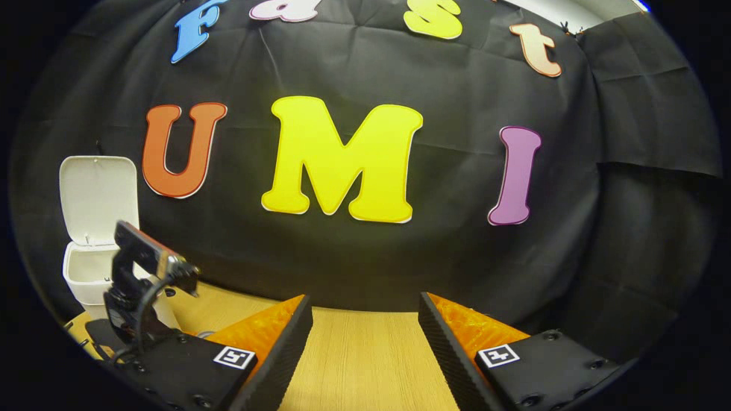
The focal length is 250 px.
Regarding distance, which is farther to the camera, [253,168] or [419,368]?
[253,168]

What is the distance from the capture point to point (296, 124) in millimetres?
560

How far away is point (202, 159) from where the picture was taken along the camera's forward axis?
0.565 metres

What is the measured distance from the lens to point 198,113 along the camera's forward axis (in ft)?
1.806

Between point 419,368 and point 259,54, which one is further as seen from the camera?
point 259,54

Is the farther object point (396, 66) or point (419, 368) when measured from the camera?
point (396, 66)

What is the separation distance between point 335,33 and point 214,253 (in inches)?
33.14

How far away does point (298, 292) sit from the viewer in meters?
0.661

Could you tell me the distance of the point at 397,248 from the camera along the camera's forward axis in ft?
2.014

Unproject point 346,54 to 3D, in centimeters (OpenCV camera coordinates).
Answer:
(-5.5, -48.6, 54.8)

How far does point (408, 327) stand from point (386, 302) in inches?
4.44

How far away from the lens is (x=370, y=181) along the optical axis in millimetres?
583

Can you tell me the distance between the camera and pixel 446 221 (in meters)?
0.604

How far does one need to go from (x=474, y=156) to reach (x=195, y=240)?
86.7cm

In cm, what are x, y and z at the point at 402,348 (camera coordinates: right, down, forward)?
(9.5, 42.7, 51.3)

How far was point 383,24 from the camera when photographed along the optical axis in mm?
545

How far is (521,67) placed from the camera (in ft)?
1.776

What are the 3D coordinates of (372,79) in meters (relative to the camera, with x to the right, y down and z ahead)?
(0.019, -0.382, 0.556)

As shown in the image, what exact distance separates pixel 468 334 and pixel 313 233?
54.4 centimetres

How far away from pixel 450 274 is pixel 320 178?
19.10 inches

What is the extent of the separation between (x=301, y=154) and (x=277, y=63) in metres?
0.336
